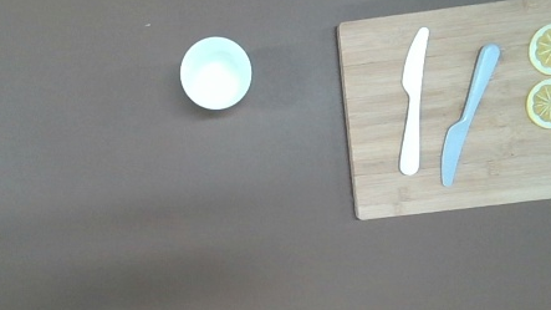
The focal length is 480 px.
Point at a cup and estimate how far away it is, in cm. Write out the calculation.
Position in the image: (214, 67)
Edges: (215, 36), (215, 108)
Size in the image = 108 − 36 = 72 px
Actual size ≈ 8.0 cm
Depth = focal length × actual size ÷ size in the image = 480 × 8.0 ÷ 72 = 53.3 cm
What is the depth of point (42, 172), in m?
0.61
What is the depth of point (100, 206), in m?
0.61
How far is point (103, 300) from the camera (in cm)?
62.5
